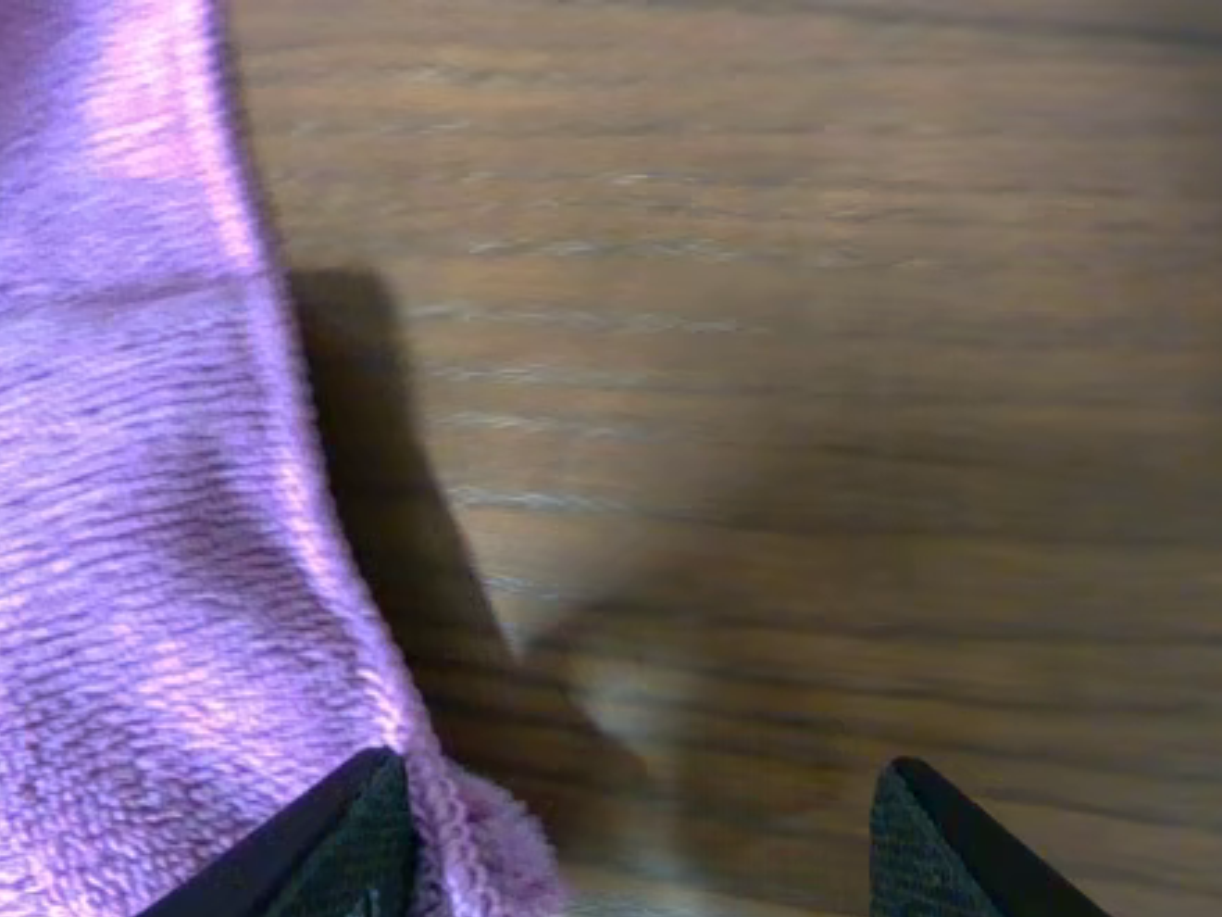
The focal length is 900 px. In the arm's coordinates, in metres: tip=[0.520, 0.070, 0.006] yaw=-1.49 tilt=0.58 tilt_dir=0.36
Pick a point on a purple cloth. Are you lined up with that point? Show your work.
Purple cloth: at (76, 651)
Going straight down, the gripper lands at: (659, 799)
Offset right in the image ≈ -0.063 m
Offset up in the image ≈ 0.017 m
Image right, in the arm's axes = (cos(yaw), sin(yaw)) = (cos(-1.49), sin(-1.49)) = (0.081, -0.997)
Image up, in the arm's axes = (-sin(yaw), cos(yaw)) = (0.997, 0.081)
Move = offset right * image right + offset up * image up = -0.063 * (0.081, -0.997) + 0.017 * (0.997, 0.081) = (0.012, 0.064) m
Target = tip + move = (0.520, 0.070) + (0.012, 0.064) = (0.532, 0.134) m
Length of the move = sqrt(0.012^2 + 0.064^2) = 0.065 m
Lined up (within 0.02 m)? 0.065 >= 0.02, so no
